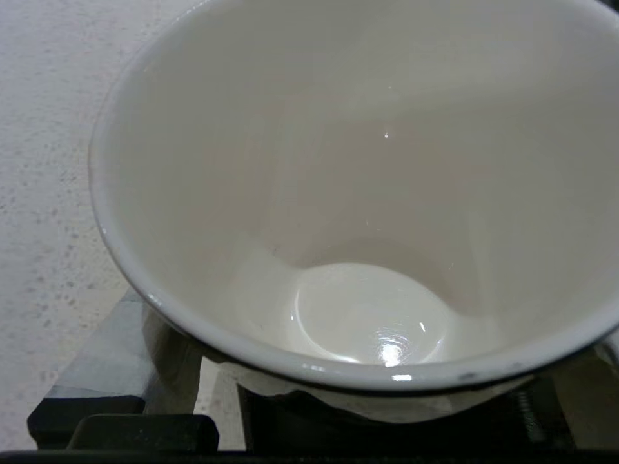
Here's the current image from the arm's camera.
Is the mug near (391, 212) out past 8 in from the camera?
no
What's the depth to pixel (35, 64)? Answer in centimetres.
approx. 31.6 cm
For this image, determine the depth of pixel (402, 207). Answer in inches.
approx. 4.0 in
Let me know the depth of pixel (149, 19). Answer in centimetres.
approx. 30.6 cm
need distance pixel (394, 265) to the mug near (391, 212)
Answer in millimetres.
approx. 15 mm
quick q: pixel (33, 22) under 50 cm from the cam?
yes
